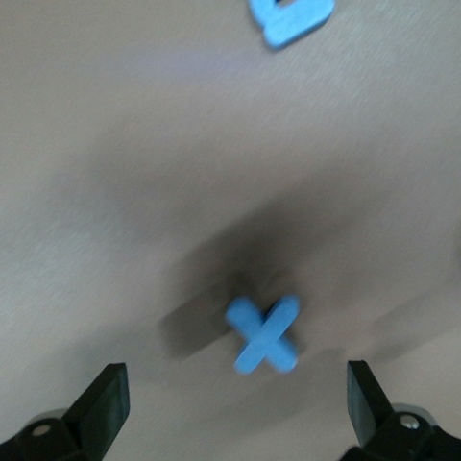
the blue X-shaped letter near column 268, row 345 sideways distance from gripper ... Right: 0.013 m
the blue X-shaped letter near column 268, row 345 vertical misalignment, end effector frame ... Up: 0.014 m
